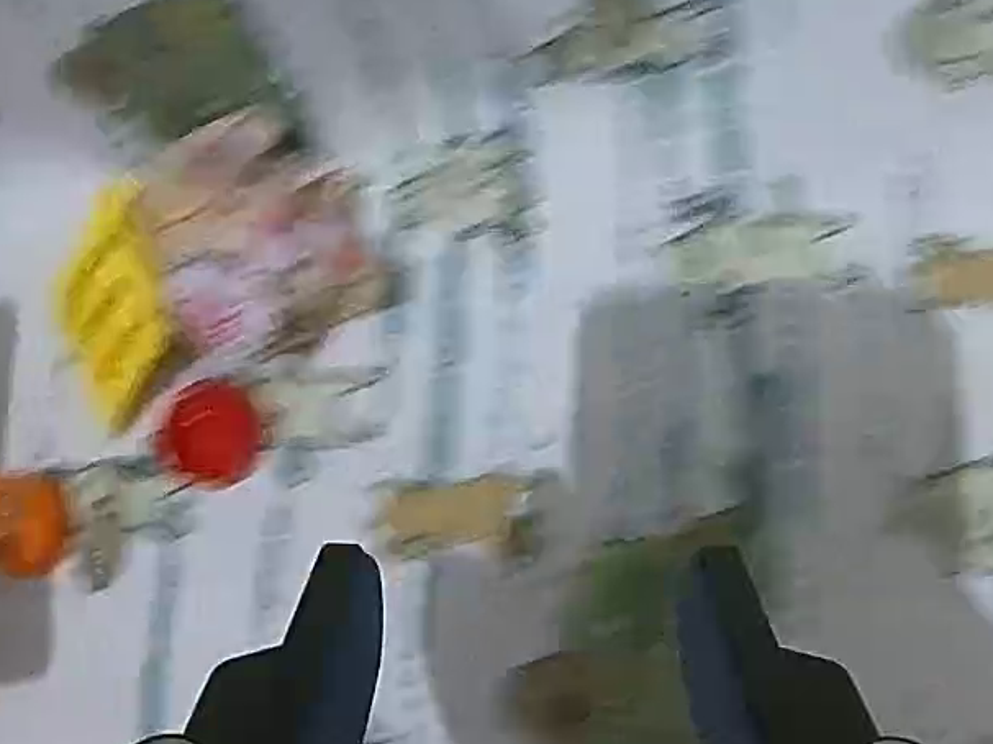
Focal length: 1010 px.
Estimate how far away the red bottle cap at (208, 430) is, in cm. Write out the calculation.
Real span ~ 3.0 cm
Edges: (208, 379), (208, 487)
Span in pixels = 487 - 379 = 108 px
Depth = focal length * real span / span in pixels = 1010 * 3.0 / 108 = 28.1 cm
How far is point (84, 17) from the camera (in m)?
0.24
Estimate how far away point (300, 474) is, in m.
0.26
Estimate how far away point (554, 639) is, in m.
0.24
